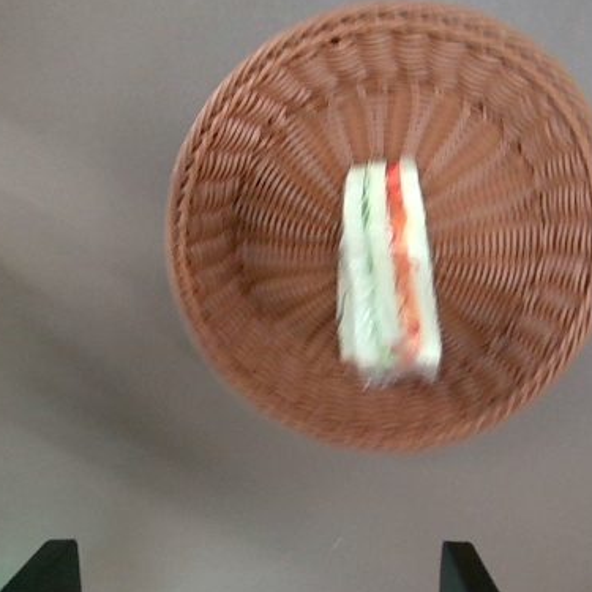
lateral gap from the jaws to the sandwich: right: 59 mm
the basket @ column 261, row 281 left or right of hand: left
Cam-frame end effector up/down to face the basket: up
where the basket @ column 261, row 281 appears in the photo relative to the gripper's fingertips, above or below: above
